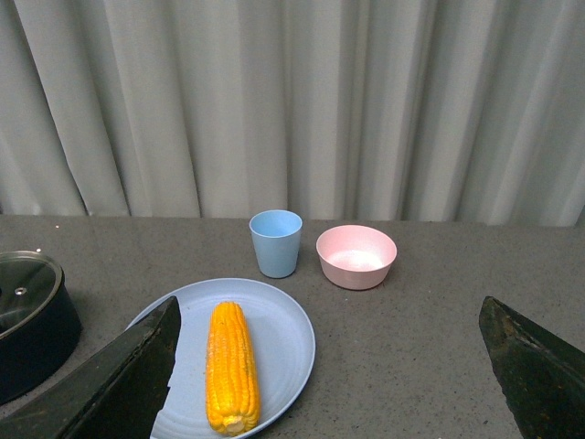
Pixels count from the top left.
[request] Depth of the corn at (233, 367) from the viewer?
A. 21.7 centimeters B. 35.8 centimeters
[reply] B.
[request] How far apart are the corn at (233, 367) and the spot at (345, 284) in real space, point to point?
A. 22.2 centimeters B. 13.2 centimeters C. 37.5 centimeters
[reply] A.
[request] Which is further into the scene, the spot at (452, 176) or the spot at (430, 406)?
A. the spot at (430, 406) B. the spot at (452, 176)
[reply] B.
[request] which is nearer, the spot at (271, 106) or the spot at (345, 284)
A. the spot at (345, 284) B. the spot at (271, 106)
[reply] A.
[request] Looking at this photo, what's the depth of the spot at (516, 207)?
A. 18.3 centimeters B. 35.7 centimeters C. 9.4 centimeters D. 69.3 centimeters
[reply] D.
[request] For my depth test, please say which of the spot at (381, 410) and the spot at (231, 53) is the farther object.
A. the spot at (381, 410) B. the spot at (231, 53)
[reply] B.
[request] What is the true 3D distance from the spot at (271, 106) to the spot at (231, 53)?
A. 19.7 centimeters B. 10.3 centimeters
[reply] B.
